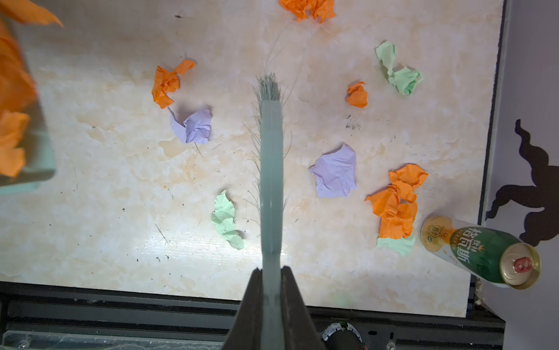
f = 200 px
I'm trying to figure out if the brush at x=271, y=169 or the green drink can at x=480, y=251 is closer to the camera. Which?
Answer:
The brush
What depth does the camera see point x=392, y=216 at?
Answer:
30.7 cm
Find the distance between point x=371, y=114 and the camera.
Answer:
33.9 cm
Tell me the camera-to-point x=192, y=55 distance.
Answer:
31.1 cm
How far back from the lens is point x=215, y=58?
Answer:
31.4 cm
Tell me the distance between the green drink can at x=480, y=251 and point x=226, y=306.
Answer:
36.6 cm
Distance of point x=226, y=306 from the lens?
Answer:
31.8 cm
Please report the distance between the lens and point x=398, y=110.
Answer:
34.3 cm
